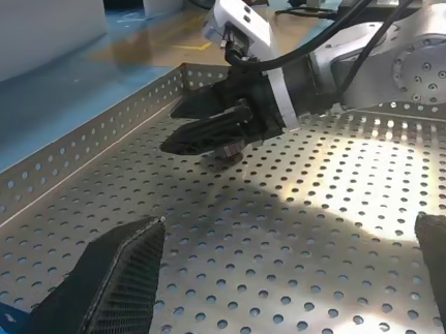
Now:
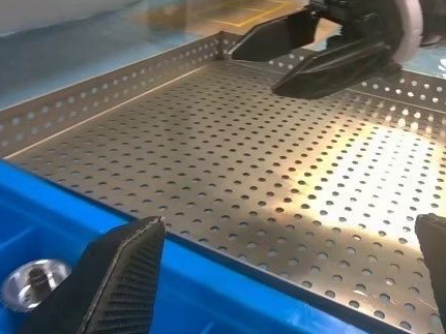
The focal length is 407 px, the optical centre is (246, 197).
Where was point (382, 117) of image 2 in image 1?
[369, 131]
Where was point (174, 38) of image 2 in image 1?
[138, 73]
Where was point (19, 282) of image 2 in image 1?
out of view
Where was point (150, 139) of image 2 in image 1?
[125, 201]
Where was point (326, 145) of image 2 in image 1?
[315, 178]
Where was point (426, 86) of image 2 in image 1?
hidden
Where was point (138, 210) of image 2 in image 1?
hidden
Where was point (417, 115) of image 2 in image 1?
[404, 125]
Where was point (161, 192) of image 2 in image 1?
hidden
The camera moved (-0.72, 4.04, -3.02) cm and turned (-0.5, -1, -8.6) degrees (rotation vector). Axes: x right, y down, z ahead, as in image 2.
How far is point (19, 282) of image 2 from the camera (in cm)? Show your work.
Same point in image 1: out of view, so can't triangulate
Estimated depth: about 19.3 cm
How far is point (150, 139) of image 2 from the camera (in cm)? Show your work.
Same point in image 1: (125, 201)
Lens distortion: small
Corrected for the turn = (125, 201) rotated by (0.5, 1, 8.6) degrees = (134, 180)
Disparity in y = 180 - 139 = 41 px
Pixels from centre = 180 - 197 = -17 px
Depth = (focal length * move down - pixels from centre * move ahead) / disparity = (407 * 4.04 - (-17) * (-3.02)) / 41 = (1644.28 - 51.34) / 41 = 1592.94 / 41 = 38.9 cm
